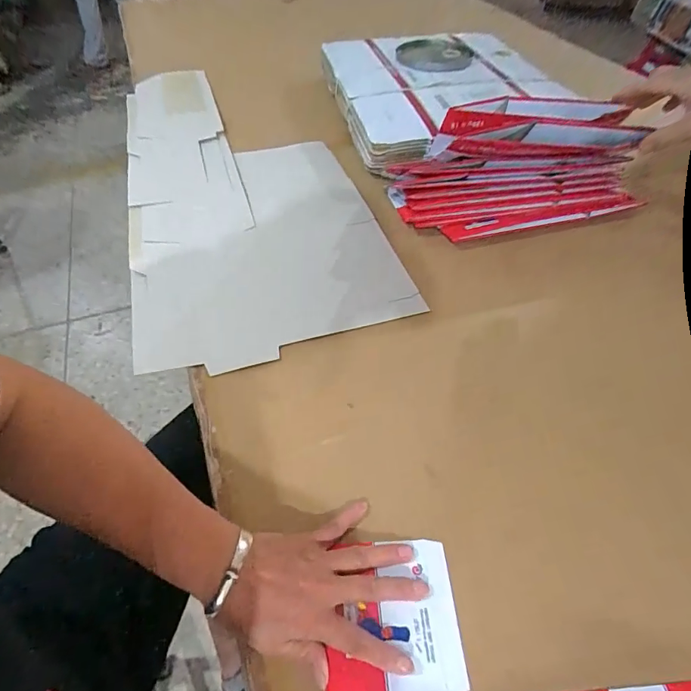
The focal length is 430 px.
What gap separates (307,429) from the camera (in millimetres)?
458

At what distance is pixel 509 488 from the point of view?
42.6cm

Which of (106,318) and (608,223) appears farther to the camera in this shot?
(106,318)

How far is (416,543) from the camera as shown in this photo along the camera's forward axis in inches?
15.28

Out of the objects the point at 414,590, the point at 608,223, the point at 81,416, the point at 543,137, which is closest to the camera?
the point at 81,416

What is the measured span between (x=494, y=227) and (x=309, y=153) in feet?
1.25

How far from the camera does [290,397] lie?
47.7 cm

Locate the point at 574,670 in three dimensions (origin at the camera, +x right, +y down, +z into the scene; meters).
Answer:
(0.175, 0.248, 0.331)

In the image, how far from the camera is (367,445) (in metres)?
0.45

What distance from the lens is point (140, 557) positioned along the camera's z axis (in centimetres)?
31.6

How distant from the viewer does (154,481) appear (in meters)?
0.32

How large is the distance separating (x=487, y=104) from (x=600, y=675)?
704 mm

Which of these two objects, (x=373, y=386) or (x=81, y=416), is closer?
(x=81, y=416)

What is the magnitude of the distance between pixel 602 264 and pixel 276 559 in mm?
612

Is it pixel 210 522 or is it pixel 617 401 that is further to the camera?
pixel 617 401

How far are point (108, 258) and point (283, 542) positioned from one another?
1669 mm

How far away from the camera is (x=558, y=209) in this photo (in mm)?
672

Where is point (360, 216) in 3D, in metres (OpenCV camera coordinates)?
(0.023, -0.205, 0.690)

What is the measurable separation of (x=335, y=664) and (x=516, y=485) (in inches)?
8.96

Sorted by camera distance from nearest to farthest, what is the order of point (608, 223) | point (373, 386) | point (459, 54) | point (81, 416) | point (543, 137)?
point (81, 416) → point (373, 386) → point (543, 137) → point (608, 223) → point (459, 54)

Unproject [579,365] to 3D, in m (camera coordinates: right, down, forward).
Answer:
(0.290, 0.025, 0.538)

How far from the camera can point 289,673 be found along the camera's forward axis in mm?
326

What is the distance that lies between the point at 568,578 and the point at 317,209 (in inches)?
23.88
